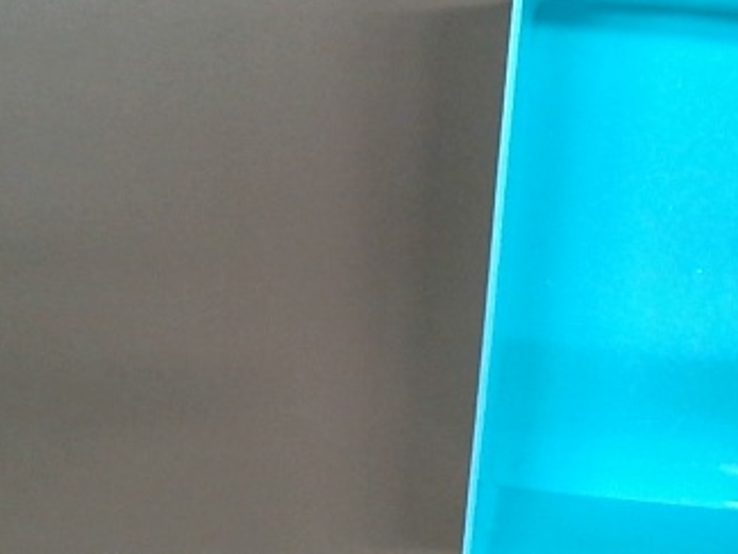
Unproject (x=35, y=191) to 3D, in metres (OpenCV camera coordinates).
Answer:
(-0.175, -0.045, 0.489)

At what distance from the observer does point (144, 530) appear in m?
0.539

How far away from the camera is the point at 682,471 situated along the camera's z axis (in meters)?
0.485

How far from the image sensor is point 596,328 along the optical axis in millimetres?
469

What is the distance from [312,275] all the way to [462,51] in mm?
142

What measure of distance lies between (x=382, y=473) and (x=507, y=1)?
267mm

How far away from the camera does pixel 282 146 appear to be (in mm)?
459

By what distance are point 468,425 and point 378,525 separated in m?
0.083

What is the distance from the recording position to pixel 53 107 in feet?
1.556

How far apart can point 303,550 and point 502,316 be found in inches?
7.33

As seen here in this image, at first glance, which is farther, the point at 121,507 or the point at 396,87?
the point at 121,507

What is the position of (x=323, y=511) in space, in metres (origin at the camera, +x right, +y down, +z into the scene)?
(-0.025, 0.136, 0.517)

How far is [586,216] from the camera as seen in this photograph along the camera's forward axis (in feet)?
1.477

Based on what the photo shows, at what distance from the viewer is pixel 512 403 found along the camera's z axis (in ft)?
1.591

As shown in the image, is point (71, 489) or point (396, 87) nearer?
point (396, 87)

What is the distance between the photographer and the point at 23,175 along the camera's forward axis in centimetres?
48.8

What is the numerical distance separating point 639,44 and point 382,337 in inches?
8.00

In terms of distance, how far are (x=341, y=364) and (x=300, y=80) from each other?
0.504 ft

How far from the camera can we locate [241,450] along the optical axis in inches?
20.24

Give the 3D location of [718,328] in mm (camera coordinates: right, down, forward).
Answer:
(191, 28, 461)
